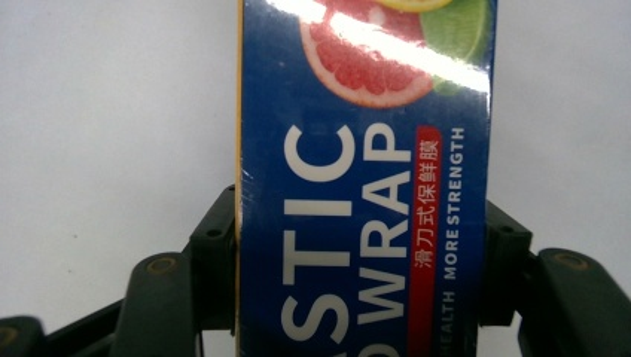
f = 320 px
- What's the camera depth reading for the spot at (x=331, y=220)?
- About 6.1 centimetres.
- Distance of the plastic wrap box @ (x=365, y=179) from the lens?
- That's 6.0 centimetres.
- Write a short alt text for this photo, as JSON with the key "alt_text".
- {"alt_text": "A blue package with citrus fruit artwork and large white lettering, held between black gripper fingers against a pale background."}
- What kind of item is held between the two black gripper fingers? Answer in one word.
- Box
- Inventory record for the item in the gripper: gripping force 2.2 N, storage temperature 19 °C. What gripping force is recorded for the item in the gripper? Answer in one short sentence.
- The recorded gripping force is 2.2 N.
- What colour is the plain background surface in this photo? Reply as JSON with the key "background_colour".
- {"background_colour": "white"}
